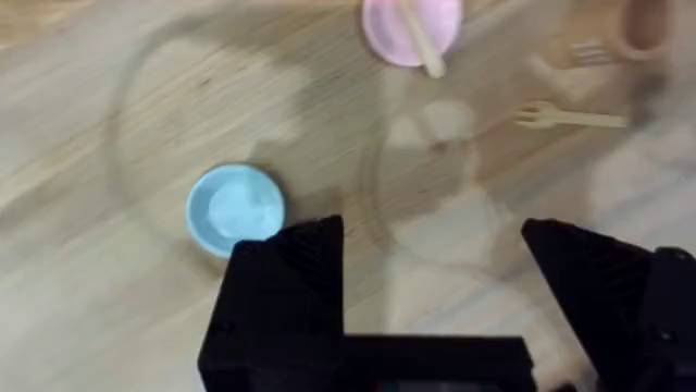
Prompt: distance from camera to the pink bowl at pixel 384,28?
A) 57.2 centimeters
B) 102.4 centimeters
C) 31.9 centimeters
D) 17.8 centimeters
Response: C) 31.9 centimeters

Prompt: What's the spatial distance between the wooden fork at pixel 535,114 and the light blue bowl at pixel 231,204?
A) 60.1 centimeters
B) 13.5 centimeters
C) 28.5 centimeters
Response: C) 28.5 centimeters

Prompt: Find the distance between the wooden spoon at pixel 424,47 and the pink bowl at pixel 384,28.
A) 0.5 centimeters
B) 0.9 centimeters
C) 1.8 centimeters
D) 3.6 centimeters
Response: D) 3.6 centimeters

